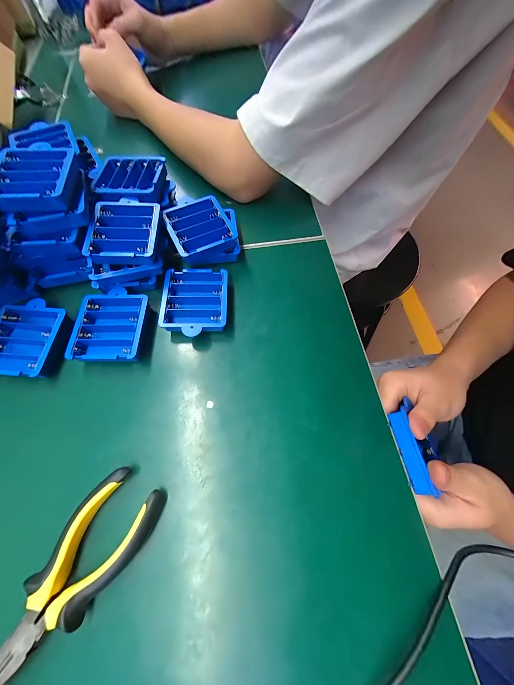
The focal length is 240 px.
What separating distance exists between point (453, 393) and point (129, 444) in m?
0.303

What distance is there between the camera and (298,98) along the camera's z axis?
0.225 metres

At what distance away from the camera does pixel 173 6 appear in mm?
527

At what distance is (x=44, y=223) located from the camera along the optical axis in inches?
8.64

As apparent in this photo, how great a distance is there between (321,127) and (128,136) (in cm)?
32.2

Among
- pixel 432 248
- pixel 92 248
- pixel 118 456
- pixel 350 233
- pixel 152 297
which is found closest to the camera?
pixel 118 456

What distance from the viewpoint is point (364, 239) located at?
16.60 inches

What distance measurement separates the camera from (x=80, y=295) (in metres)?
0.273

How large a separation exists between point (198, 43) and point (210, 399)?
908 mm

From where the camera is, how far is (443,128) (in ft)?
0.942

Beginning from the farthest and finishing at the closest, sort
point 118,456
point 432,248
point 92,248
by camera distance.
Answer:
1. point 432,248
2. point 92,248
3. point 118,456

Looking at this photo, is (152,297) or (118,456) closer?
(118,456)

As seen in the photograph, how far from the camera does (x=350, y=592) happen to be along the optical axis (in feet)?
0.568

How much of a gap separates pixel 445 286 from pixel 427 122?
1416mm

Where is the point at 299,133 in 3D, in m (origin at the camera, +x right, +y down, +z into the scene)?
(0.042, -0.206, 0.239)

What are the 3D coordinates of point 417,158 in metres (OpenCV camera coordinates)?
(0.210, -0.241, 0.318)

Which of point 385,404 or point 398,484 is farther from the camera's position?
point 385,404

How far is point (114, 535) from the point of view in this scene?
18.0cm

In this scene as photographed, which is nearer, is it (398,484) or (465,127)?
(398,484)

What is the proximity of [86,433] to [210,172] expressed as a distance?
12.55 inches

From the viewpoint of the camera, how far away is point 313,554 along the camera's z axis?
0.183 metres

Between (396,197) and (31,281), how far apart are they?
19.10 inches

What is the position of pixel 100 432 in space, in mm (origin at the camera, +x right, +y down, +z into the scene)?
(-140, 80, 216)
